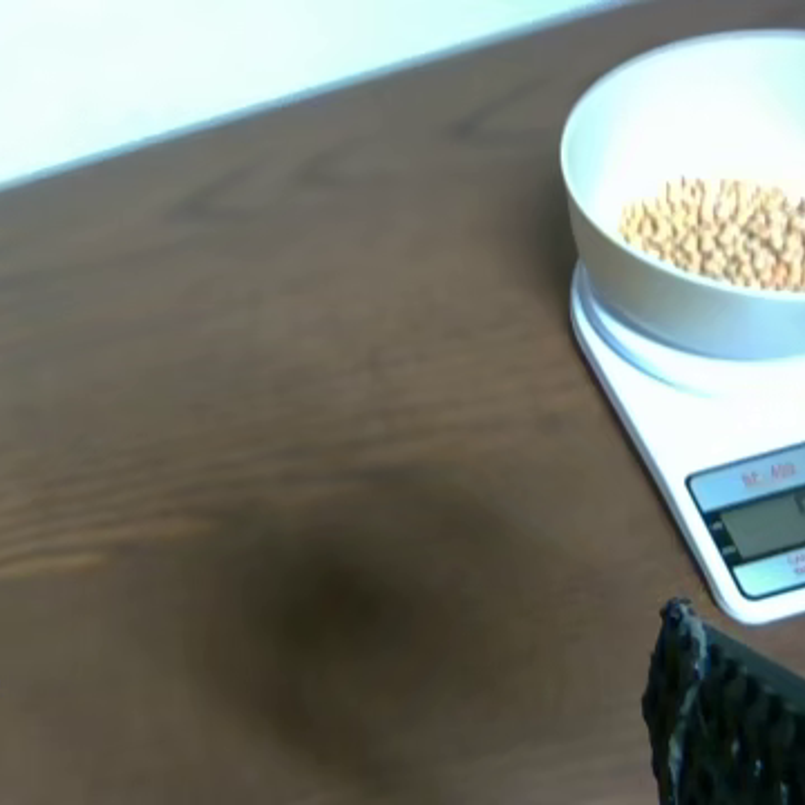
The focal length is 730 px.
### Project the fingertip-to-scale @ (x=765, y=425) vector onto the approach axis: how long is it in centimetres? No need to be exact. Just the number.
20

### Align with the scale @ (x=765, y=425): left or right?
right

